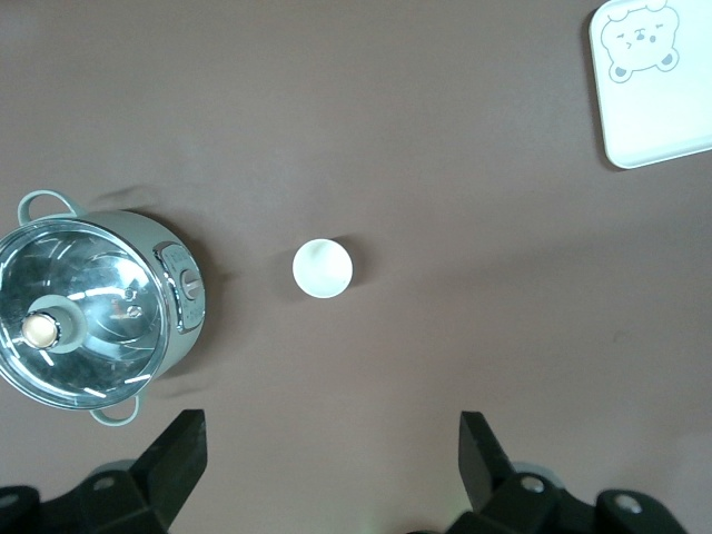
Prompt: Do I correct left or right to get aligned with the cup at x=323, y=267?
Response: Left

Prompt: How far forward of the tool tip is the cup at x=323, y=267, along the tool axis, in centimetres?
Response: ~41.9 cm

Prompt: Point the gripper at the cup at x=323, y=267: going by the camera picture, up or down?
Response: Up

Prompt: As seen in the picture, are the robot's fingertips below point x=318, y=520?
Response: No

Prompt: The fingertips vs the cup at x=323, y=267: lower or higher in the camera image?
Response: Lower

